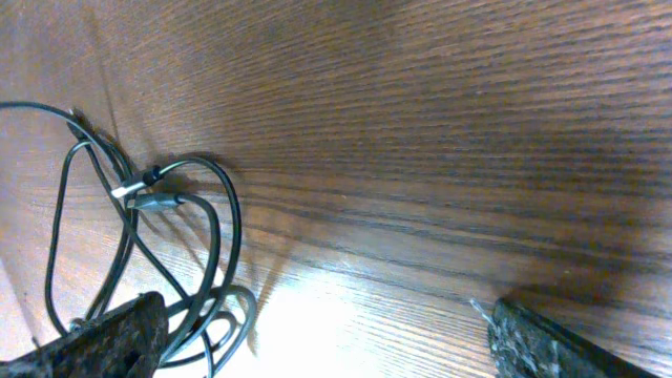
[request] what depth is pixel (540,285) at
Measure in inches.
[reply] 3.5 in
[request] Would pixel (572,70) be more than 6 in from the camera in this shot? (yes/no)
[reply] no
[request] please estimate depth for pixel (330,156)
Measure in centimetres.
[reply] 11.8 cm
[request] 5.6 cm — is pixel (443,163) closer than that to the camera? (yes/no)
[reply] no
